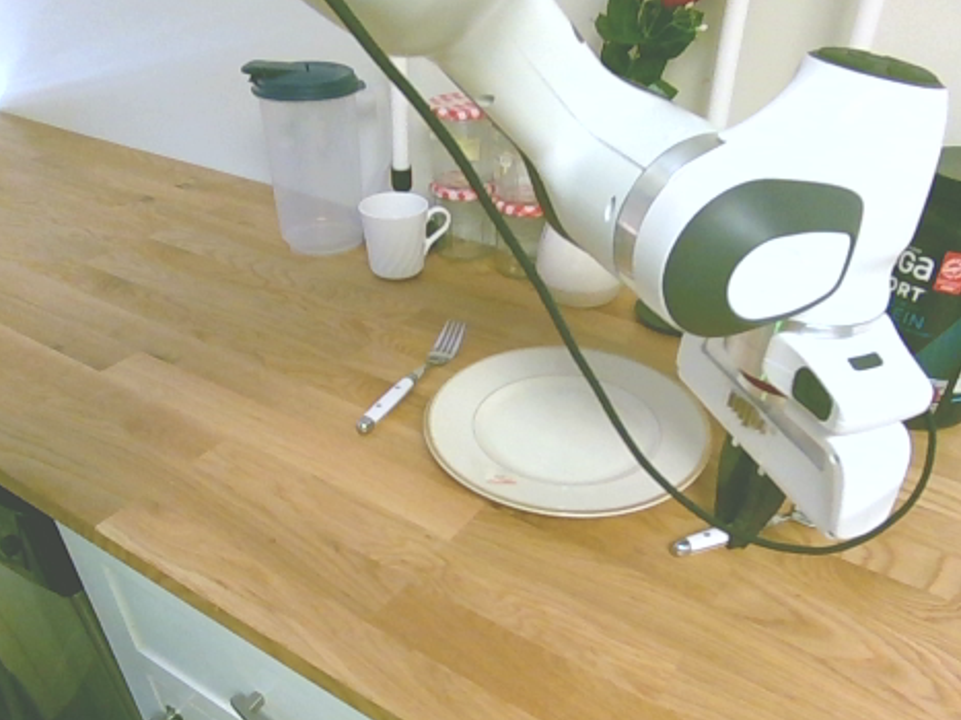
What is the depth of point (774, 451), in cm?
52.3
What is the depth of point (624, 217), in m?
0.407
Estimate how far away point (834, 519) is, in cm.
47.6
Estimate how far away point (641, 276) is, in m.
0.406
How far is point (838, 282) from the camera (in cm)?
40.5
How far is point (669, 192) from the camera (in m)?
0.385
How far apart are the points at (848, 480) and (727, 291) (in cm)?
14.8
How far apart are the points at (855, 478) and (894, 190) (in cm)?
15.5
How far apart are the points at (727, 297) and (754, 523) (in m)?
0.251
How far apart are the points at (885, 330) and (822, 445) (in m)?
0.076
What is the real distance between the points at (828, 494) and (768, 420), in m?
0.066
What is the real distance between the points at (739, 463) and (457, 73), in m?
0.335
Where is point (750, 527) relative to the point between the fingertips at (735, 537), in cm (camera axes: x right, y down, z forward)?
-0.1, -1.1, -3.5
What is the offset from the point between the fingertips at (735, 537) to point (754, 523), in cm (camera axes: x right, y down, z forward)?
0.1, -1.4, -3.8
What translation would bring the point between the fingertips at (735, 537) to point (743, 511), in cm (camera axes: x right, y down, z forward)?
-0.7, -2.3, -3.8
